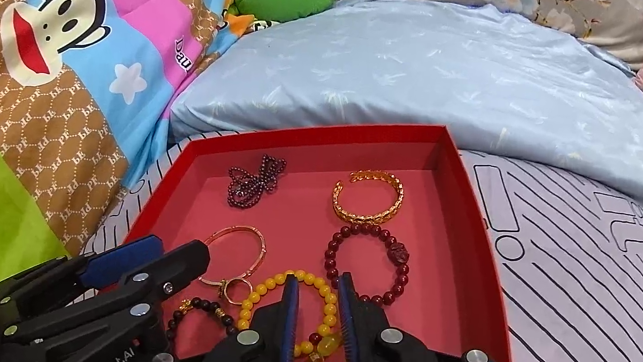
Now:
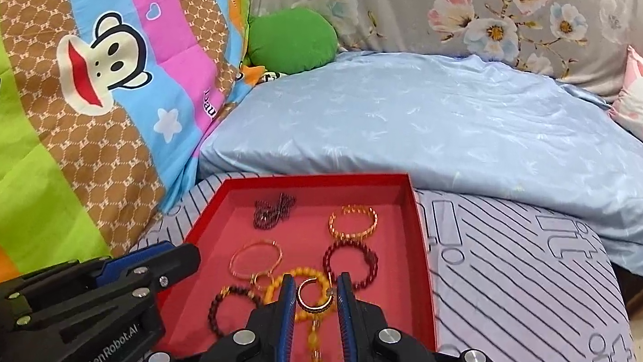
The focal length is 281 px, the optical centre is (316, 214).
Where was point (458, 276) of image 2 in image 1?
[518, 278]
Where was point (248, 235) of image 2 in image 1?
[222, 216]
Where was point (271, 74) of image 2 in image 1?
[262, 23]
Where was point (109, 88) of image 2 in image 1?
[59, 51]
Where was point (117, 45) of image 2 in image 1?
[69, 2]
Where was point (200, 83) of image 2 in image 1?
[171, 31]
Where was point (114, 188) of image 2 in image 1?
[63, 169]
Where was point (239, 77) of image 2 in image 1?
[222, 25]
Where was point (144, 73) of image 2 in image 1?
[101, 28]
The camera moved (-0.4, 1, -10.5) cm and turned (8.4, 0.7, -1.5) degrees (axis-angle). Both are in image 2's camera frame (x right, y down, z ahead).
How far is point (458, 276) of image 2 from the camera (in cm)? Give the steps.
Same point in image 1: (518, 278)
Lens distortion: too large to triangulate
Depth ≈ 25.3 cm
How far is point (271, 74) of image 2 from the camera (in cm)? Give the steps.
Same point in image 1: (262, 23)
Lens distortion: too large to triangulate
Depth ≈ 84.0 cm
